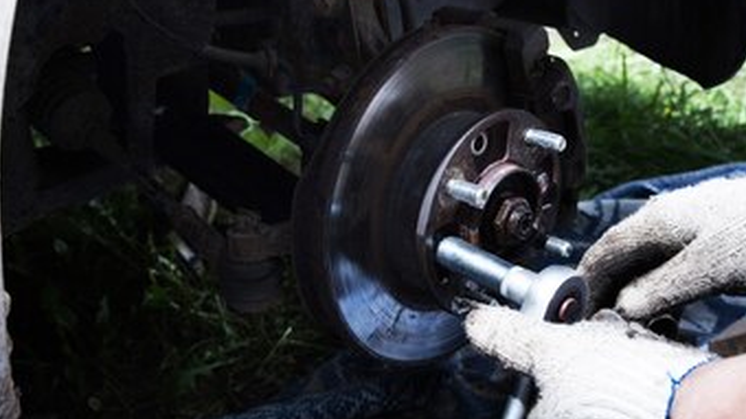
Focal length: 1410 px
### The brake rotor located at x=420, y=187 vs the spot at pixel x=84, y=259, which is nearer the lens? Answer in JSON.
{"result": "brake rotor located at x=420, y=187"}

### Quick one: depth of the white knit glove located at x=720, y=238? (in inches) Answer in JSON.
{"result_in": 33.9}

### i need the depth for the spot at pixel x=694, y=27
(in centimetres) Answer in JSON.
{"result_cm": 113.0}

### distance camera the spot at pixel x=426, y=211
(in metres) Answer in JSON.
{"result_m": 0.981}

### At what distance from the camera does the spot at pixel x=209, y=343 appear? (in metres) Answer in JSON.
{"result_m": 1.258}

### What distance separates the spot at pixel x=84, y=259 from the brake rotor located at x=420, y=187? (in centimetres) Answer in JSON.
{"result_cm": 48.0}

